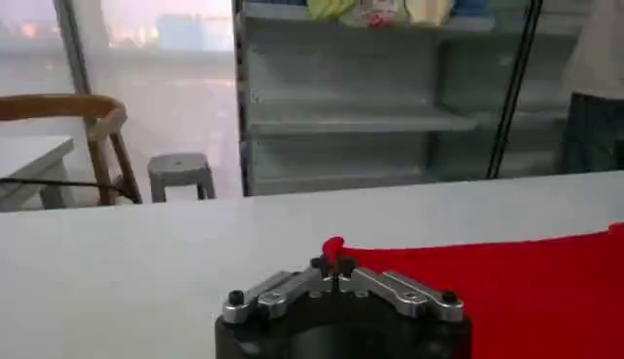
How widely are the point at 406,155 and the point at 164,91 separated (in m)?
1.21

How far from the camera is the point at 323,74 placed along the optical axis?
1.41 metres

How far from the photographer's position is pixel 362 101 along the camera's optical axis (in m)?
1.49

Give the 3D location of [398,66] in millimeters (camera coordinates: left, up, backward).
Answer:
(-390, 534, -1468)

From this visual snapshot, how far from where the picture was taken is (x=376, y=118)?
1.23 metres

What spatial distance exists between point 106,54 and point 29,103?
0.36 meters

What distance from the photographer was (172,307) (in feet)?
0.82

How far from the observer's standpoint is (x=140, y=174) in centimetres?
161.6

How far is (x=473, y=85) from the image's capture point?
1313mm

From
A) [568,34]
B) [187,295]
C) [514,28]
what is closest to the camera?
[187,295]

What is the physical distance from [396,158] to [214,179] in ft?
3.11

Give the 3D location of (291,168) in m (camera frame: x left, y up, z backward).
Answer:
(0.104, 0.072, -1.522)

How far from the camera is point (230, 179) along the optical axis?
171.2 cm

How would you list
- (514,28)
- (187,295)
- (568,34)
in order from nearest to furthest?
(187,295), (514,28), (568,34)

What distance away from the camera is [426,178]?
164.8 cm

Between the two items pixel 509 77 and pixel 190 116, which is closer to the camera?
pixel 509 77

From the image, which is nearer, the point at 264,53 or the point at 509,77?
the point at 509,77

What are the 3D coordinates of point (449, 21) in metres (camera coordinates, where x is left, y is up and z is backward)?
(-0.470, 0.554, -1.096)

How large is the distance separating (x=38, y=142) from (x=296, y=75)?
3.220ft

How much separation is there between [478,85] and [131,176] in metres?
1.44

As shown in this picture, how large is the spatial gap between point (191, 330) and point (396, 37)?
147.4 centimetres

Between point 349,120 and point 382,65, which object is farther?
point 382,65

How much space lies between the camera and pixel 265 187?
4.921 ft
